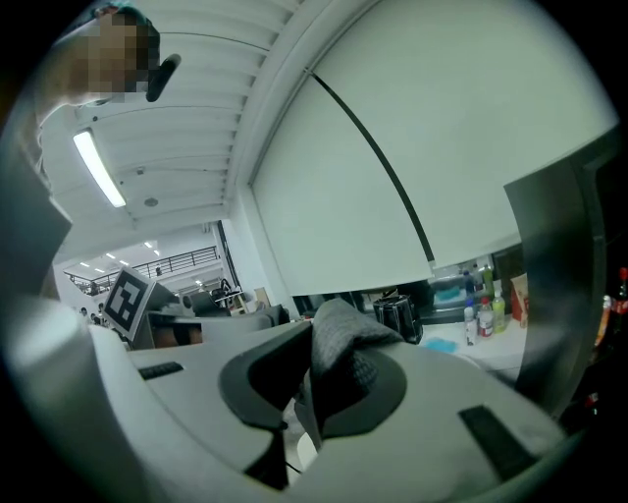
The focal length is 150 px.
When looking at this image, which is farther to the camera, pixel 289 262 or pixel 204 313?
pixel 289 262

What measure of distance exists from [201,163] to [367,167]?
2.234 meters

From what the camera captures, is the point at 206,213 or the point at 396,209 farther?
the point at 206,213

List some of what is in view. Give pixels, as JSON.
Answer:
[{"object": "grey fabric", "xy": [339, 343]}]

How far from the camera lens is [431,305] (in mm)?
894

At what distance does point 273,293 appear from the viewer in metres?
1.893

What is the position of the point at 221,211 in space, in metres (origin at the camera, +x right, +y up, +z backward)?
(-1.985, 0.815, -2.768)

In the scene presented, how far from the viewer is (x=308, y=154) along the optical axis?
1.077 metres

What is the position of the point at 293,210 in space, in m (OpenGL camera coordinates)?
(-0.211, 0.385, -1.403)

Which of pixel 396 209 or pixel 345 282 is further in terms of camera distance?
pixel 345 282

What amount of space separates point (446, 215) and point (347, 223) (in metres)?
0.580

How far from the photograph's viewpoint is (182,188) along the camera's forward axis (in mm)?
1801

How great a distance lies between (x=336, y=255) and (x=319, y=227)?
270 millimetres

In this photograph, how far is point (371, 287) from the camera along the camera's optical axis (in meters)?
0.949

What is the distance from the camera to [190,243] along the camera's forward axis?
18.725 ft

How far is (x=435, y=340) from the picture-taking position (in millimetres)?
602

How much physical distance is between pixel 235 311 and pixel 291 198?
108.90 inches

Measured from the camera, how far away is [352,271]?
1.043 m
